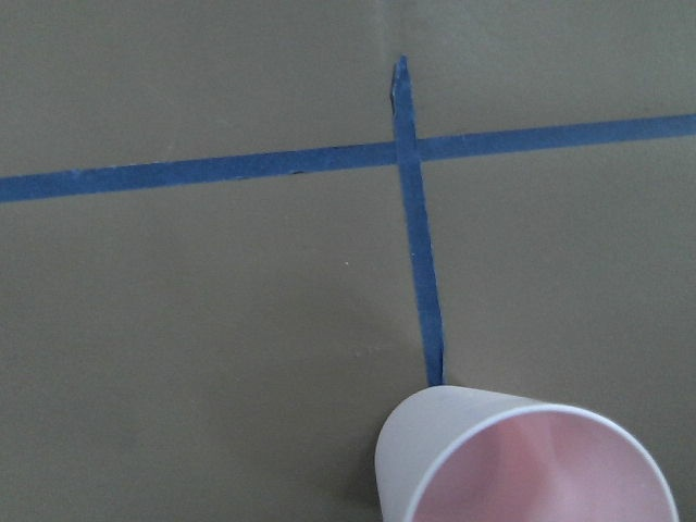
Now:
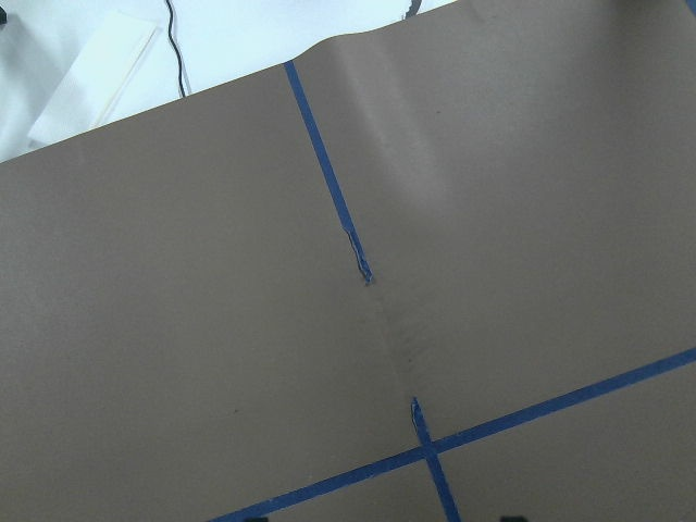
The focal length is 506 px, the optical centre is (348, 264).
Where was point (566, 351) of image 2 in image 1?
[671, 51]
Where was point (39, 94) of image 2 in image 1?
out of view
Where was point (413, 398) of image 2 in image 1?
[401, 57]
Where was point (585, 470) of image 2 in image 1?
[651, 240]
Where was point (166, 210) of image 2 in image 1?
out of view
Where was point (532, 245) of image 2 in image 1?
out of view
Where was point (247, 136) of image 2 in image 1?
out of view
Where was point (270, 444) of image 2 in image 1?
[99, 69]
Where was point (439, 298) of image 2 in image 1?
out of view
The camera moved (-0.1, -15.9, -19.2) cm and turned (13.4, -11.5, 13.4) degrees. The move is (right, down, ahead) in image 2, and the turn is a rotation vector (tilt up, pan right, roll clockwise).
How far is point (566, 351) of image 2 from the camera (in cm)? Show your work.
Same point in image 1: (671, 51)
Lens distortion: small
Corrected for the turn = (671, 51) rotated by (-13.4, 11.5, -13.4) degrees = (744, 76)
Disparity in y = 76 - 351 = -275 px
Pixels from centre = 76 - 264 = -188 px
Depth = (focal length × move down - pixels from centre × move ahead) / disparity = (506 × (-15.9) - (-188) × (-19.2)) / (-275) = (-8045.4 - 3609.6) / (-275) = -11655 / (-275) = 42.4 cm
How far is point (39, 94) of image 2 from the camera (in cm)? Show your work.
Same point in image 1: out of view, so can't triangulate
Depth by eye ≈ 66.6 cm
